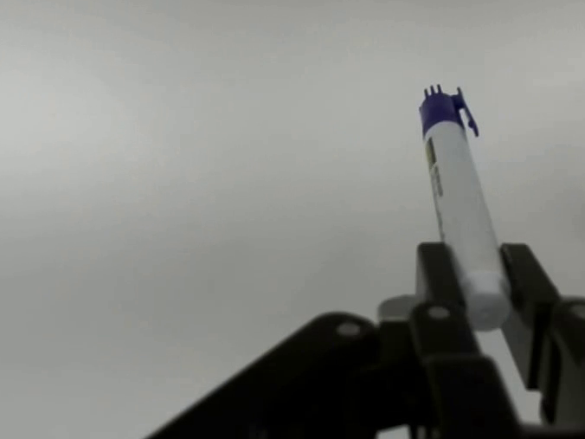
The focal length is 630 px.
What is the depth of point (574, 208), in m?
0.397
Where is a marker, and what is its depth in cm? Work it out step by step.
Pixel: (466, 226)
Endpoints: (436, 213), (484, 203)
Apparent span = √((484 - 436)² + (213 - 203)²) = 49 px
Actual span ≈ 1.4 cm
Distance from the camera = focal length × actual span / apparent span = 630 × 1.4 / 49 = 18.0 cm
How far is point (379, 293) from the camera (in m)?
0.408
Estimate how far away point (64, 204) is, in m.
0.440
